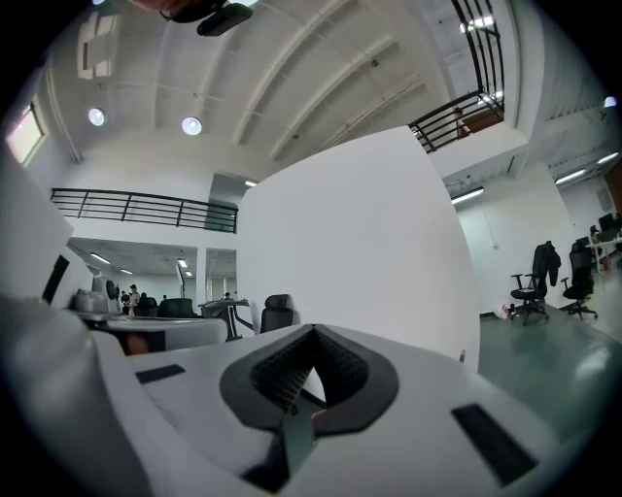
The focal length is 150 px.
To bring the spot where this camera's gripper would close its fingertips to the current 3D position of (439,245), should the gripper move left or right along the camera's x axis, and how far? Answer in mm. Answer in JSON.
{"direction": "right", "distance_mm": 568}

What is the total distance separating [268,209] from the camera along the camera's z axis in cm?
200.3

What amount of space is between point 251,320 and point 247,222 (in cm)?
186.9

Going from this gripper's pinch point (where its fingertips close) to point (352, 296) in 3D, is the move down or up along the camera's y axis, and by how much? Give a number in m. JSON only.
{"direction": "down", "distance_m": 0.224}

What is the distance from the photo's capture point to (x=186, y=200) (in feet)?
9.747

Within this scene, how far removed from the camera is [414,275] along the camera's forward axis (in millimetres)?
620

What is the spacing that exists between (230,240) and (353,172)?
10.985 feet

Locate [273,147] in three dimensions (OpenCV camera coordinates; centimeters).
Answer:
(-155.4, -394.6, 469.0)

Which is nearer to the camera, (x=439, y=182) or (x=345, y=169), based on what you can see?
(x=439, y=182)

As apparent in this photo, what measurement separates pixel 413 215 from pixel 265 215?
1895mm

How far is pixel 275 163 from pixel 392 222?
5.954 m

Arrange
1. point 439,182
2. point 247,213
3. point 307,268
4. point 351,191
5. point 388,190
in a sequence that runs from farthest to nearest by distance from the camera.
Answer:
1. point 247,213
2. point 307,268
3. point 351,191
4. point 388,190
5. point 439,182

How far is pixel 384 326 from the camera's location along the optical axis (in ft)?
2.281

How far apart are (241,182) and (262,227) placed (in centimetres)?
379.4

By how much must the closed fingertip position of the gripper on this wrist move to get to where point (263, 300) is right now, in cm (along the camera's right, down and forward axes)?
(-67.4, 59.0, 173.1)

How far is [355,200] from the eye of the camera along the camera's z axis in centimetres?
92.1

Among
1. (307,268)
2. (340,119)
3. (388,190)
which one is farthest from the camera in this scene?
(340,119)

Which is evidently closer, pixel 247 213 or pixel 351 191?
pixel 351 191

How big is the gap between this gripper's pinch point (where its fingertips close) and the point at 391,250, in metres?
0.740

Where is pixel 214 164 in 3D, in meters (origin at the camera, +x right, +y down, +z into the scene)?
(-3.340, -2.913, 3.865)

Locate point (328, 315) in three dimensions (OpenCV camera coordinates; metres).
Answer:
(0.099, 0.457, 0.996)

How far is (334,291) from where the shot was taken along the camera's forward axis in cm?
98.4

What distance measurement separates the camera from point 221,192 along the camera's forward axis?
4.328 metres

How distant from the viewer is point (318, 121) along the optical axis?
3.849 meters

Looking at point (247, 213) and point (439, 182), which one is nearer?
point (439, 182)

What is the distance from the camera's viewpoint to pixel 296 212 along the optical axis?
143.1 cm
